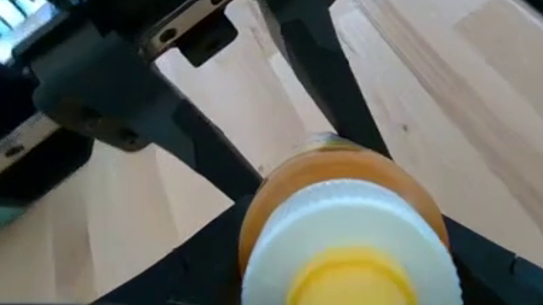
**I'd like the distance from the camera to the surface at (x=255, y=50). No need to be exact.**
45 cm

**How far is the surface at (x=236, y=85) from where the picture was taken? No need to be exact.**
44 cm

**I want to know how far the surface at (x=170, y=241) is from the surface at (x=210, y=193). No need to be exact.**
5 cm

